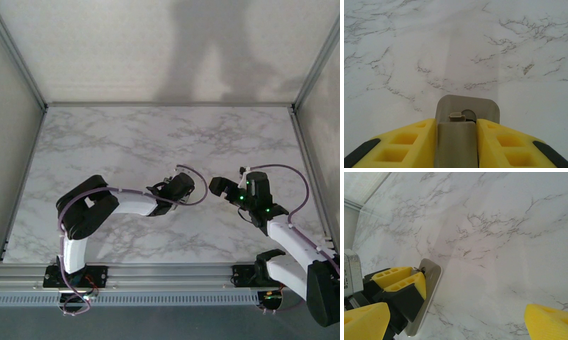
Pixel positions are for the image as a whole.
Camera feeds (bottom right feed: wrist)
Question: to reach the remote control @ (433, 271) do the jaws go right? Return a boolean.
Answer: False

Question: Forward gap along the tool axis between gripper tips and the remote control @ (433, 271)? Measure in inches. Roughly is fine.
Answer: 5

